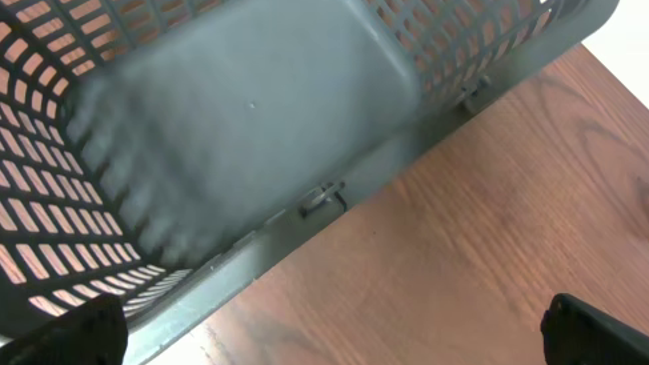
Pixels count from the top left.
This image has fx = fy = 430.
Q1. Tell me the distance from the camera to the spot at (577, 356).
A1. 8.3 cm

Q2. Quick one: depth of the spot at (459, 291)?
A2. 50.2 cm

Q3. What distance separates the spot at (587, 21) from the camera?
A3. 26.6 cm

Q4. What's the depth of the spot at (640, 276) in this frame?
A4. 53.5 cm

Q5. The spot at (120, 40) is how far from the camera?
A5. 45.3 cm

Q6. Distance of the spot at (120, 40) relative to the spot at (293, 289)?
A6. 32.5 cm

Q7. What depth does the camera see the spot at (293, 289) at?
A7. 47.9 cm

